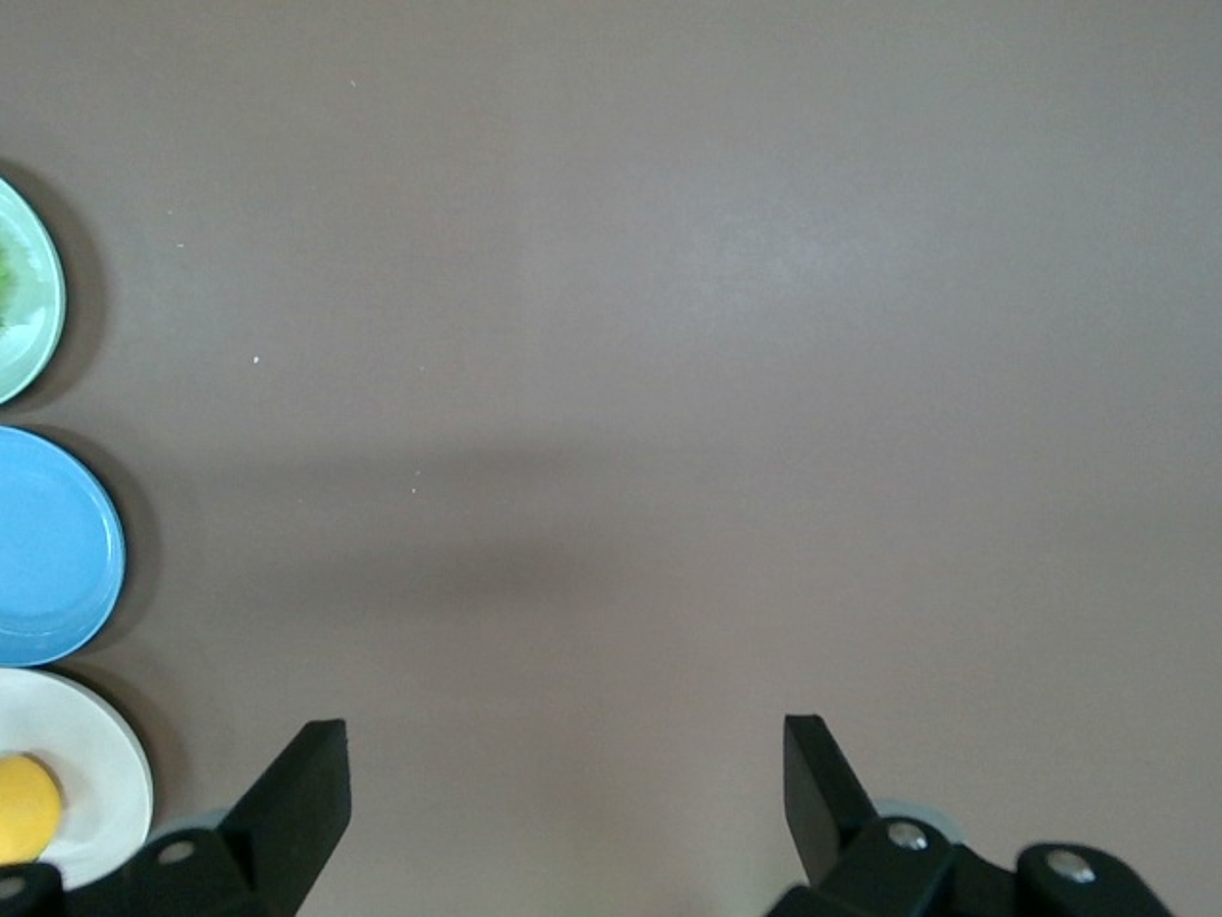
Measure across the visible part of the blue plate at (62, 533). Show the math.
Physical size ≈ 16.9 cm
Edge pixels: (63, 449), (63, 656)
Size in the image = 656 − 449 = 207 px
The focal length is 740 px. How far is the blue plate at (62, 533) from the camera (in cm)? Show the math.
Depth = focal length × physical size ÷ size in the image = 740 × 16.9 ÷ 207 = 60.4 cm
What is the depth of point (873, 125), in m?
0.53
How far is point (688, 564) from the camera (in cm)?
59.4
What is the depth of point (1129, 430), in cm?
56.5
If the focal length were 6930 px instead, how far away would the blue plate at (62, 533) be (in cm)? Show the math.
Depth = focal length × physical size ÷ size in the image = 6930 × 16.9 ÷ 207 = 565.8 cm
